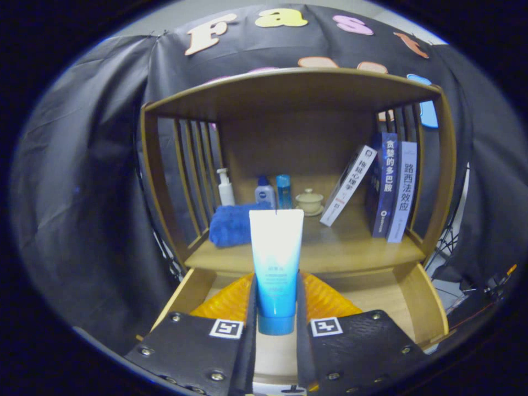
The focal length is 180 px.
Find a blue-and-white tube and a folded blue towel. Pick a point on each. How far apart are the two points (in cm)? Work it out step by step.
Blue-and-white tube: at (275, 258), depth ≈ 12.0 cm
Folded blue towel: at (232, 226), depth ≈ 40.6 cm
Offset across the image ≈ 10.4 cm
Depth offset = 40.6 − 12.0 = 28.6 cm
Distance = √(offset across the image² + depth offset²) = √(10.4² + 28.6²) = 30.4 cm
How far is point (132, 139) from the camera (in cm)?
51.2
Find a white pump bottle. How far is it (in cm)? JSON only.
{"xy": [225, 188], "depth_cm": 54.2}
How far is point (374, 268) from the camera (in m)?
0.293
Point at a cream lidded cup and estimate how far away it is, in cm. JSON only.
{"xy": [309, 201], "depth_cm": 51.4}
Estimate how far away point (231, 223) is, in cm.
41.4
